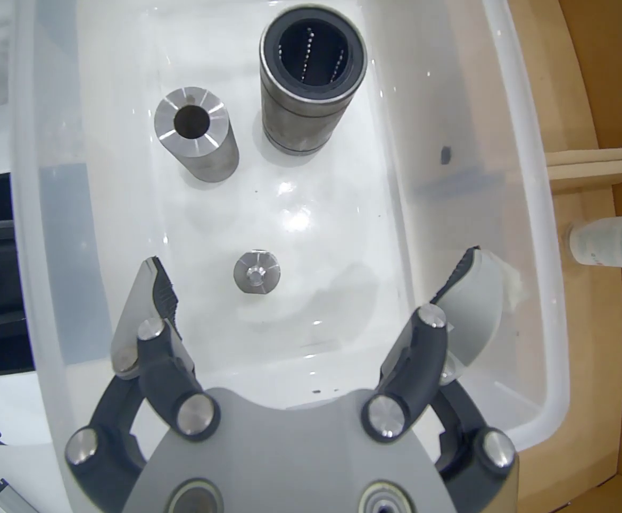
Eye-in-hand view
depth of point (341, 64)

12.1 cm.

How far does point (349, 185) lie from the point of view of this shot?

19.2 cm.

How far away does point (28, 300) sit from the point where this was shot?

7.6 cm.

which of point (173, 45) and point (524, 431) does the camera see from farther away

Point (173, 45).

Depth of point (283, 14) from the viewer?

10.9 cm.

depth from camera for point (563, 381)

10.6 cm.

